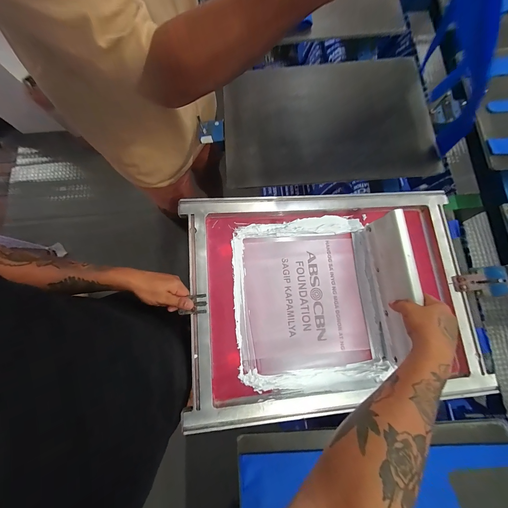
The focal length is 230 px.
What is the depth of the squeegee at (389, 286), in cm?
47.6
